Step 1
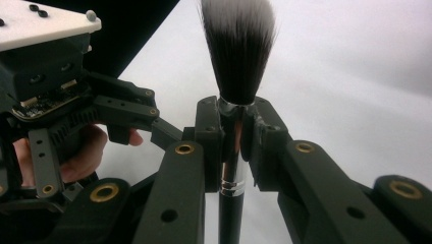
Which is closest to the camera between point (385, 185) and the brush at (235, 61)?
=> Point (385, 185)
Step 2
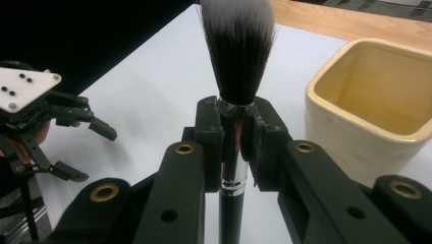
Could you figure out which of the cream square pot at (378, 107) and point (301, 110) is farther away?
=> Point (301, 110)
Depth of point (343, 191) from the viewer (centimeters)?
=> About 5.5 centimeters
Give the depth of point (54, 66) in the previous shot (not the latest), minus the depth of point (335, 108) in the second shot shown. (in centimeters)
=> -2.5 centimeters
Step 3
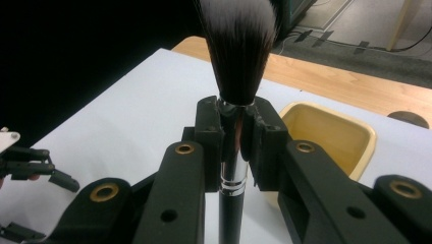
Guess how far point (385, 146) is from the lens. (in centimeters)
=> About 28.4 centimeters
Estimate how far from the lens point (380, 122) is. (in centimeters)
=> About 30.8 centimeters
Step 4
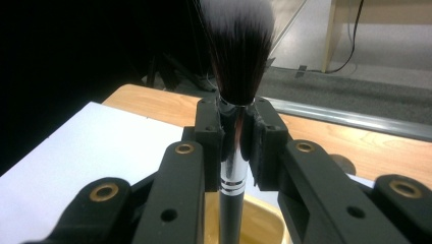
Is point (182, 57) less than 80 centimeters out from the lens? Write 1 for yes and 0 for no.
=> 0
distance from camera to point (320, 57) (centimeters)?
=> About 156.6 centimeters
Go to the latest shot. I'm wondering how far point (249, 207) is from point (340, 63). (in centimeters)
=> About 158.7 centimeters
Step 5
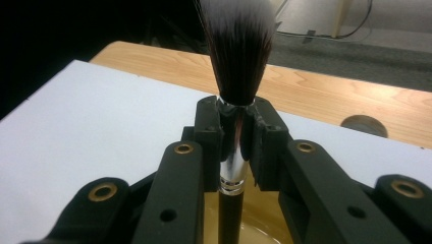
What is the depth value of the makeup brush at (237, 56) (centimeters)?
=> About 8.2 centimeters
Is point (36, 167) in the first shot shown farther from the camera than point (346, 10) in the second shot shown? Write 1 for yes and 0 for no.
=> 0
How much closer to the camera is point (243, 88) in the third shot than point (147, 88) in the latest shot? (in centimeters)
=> 27.9 centimeters
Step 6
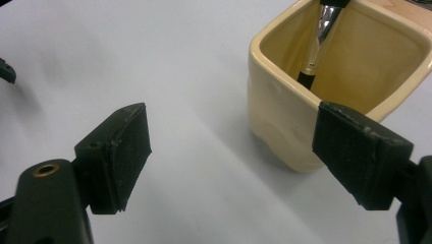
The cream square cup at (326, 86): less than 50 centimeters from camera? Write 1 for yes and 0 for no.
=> 1
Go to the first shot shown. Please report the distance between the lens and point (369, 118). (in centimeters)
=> About 17.1 centimeters
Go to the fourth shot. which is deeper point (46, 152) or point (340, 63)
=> Point (340, 63)
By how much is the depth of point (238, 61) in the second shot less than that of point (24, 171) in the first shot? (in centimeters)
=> 6.0 centimeters
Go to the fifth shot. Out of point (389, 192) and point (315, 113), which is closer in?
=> Point (389, 192)
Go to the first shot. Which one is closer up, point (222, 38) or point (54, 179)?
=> Point (222, 38)
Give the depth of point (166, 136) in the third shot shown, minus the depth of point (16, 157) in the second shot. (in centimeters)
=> 15.3 centimeters
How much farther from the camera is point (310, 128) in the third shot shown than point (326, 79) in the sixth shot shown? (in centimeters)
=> 4.1 centimeters
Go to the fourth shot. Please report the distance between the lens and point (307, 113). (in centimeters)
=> About 123.4 centimeters
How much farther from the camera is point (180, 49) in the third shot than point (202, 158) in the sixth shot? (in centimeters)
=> 38.6 centimeters
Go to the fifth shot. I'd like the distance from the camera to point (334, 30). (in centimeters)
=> About 132.5 centimeters
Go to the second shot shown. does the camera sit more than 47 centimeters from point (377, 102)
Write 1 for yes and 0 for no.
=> 0
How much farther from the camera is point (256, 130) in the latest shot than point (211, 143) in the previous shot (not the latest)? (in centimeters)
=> 12.7 centimeters
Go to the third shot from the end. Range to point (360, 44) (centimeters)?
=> About 155.2 centimeters
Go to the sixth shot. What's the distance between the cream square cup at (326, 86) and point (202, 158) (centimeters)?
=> About 13.4 centimeters
